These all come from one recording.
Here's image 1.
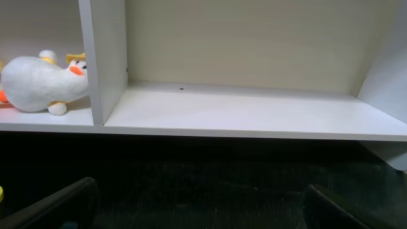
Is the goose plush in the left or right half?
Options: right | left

left

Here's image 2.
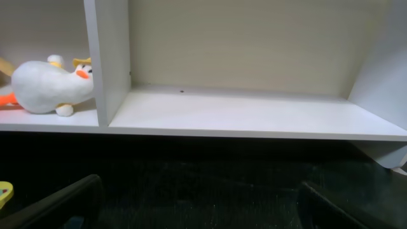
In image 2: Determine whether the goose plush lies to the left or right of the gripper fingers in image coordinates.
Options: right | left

left

